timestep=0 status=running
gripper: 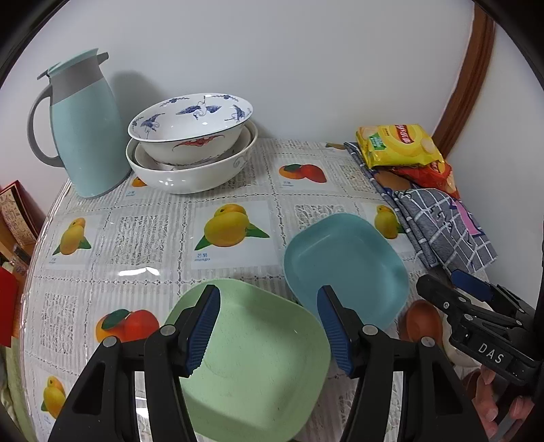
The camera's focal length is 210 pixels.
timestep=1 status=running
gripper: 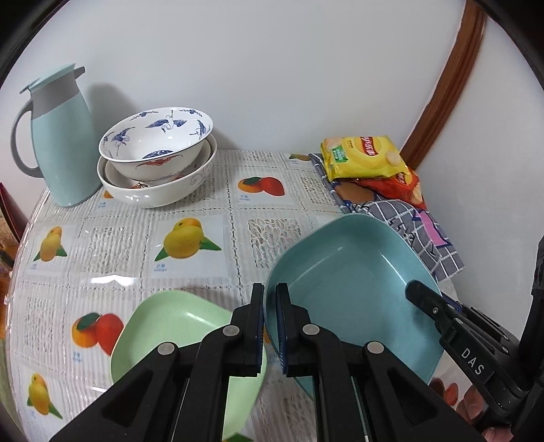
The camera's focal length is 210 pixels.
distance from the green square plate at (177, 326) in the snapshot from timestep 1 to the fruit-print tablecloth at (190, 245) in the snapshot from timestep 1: 4 inches
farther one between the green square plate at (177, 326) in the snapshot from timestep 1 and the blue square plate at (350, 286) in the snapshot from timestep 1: the green square plate
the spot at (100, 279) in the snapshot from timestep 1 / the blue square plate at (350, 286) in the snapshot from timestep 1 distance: 11 inches
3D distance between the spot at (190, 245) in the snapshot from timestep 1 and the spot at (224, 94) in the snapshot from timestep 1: 11 inches
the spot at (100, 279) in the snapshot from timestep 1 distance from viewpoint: 8 inches
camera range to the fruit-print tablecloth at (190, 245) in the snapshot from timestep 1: 10 inches
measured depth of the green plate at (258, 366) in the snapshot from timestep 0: 6 inches
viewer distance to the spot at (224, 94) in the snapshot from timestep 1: 13 inches
